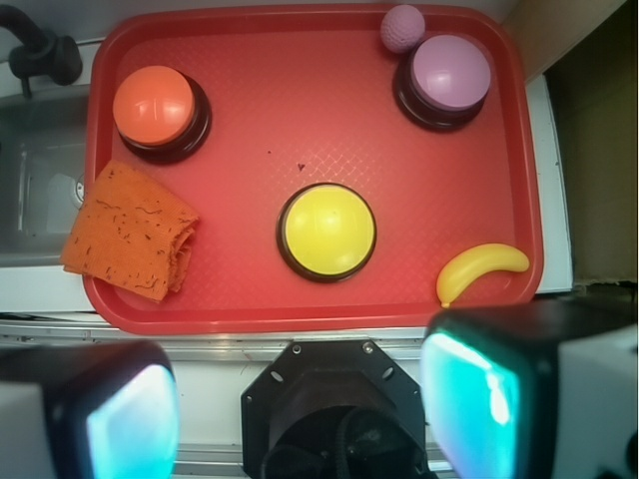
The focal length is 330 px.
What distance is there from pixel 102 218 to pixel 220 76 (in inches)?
6.53

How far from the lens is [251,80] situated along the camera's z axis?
30.2cm

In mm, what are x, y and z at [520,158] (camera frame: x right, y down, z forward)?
(200, -79, 292)

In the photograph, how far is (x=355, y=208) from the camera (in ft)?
0.862

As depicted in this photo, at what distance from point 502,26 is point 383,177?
0.661 feet

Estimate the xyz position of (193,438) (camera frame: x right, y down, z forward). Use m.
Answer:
(-0.096, 0.169, 0.277)

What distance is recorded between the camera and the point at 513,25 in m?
0.292

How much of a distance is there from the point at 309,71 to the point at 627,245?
1.028ft

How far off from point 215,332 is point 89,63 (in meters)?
0.288

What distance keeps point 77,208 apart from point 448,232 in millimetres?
339

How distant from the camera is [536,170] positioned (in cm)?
28.8

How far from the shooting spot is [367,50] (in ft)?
1.004

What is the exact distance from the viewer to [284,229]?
0.883ft

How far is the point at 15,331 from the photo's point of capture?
11.10 inches

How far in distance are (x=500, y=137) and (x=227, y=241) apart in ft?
0.898

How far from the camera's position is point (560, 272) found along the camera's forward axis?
29.3 centimetres

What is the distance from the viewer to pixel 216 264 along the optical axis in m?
0.288

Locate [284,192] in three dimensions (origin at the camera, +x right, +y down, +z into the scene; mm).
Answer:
(-17, -47, 294)
